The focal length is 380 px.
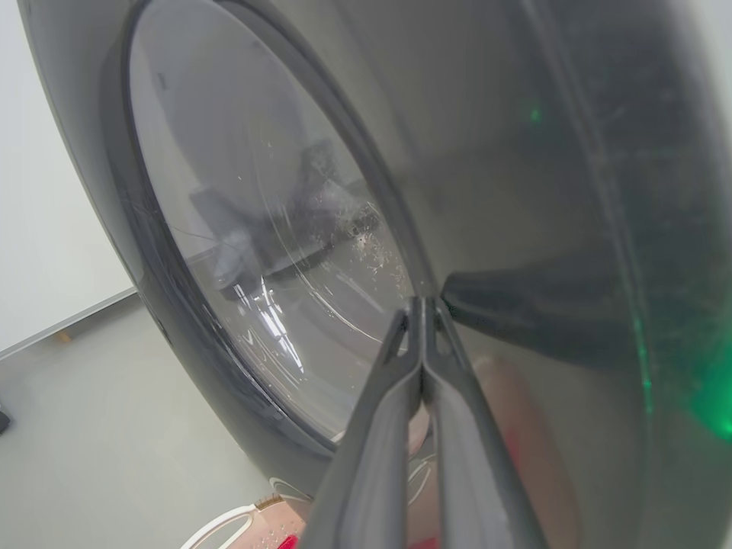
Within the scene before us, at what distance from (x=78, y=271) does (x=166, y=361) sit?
32.0 centimetres

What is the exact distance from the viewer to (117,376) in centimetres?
80.1

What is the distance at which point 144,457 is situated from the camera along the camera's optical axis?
2.082 ft

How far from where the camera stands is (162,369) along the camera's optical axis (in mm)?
805

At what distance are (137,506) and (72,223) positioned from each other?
629mm

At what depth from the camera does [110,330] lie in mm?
929

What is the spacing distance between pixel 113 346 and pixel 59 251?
24.0 cm

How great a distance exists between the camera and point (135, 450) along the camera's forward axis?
0.65 meters

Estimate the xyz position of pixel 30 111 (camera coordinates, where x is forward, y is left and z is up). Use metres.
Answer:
(0.745, 0.635, 0.309)

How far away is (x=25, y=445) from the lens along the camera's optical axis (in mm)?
675

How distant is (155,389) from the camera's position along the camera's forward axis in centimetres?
76.0

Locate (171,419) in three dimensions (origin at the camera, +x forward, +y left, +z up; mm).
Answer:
(695, 343, -257)

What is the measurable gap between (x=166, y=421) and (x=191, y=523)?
20.9cm

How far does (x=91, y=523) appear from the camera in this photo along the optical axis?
1.795 feet

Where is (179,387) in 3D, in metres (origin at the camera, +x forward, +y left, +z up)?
(0.756, 0.357, -0.218)

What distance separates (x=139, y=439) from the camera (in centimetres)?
66.4
